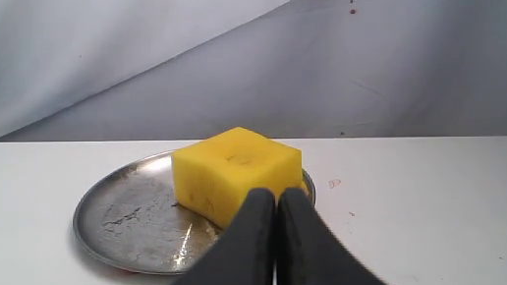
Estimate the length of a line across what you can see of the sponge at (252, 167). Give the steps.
Physical span ~ 15.1 cm
Edges: (177, 197), (300, 150)
Span in the image = sqrt((300 - 177)**2 + (197 - 150)**2) = 132 px
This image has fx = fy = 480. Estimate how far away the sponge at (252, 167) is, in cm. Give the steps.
Distance from the camera = focal length * physical span / span in the image = 480 * 15.1 / 132 = 54.9 cm
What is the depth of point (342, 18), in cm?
90.7
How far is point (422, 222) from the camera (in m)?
0.514
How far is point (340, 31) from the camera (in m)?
0.918
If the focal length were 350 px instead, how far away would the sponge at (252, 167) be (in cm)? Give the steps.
Distance from the camera = focal length * physical span / span in the image = 350 * 15.1 / 132 = 40.0 cm
